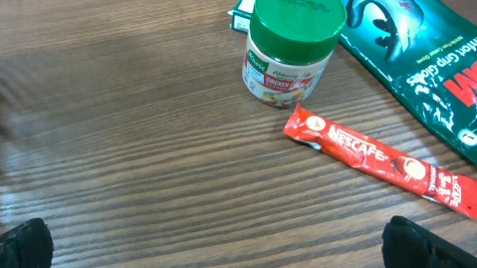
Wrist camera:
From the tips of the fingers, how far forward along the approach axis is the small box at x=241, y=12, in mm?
About 250 millimetres along the axis.
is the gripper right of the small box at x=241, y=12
no
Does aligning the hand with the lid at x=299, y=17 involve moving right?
yes
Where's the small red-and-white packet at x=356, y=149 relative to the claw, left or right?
Should be right.
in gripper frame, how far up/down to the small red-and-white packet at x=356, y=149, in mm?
Move 59 millimetres down.
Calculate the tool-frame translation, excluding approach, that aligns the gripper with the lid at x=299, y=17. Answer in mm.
It's 55 millimetres right and 39 millimetres up.
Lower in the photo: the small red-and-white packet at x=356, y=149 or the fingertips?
The fingertips are lower in the photo.
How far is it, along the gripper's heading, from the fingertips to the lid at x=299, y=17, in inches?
Roughly 6.4 inches.
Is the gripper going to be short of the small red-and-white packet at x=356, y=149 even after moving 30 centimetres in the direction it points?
no
